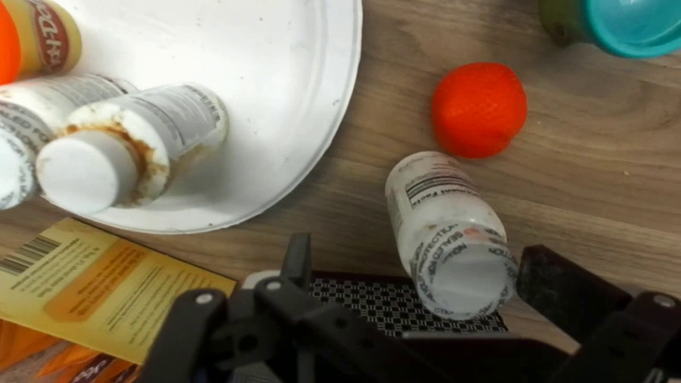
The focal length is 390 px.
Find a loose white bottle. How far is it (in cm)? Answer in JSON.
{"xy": [441, 213], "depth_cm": 15.1}
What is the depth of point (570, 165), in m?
0.219
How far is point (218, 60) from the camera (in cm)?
20.3
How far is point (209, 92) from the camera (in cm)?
20.5
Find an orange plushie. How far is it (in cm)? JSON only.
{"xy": [478, 109], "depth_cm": 16.8}
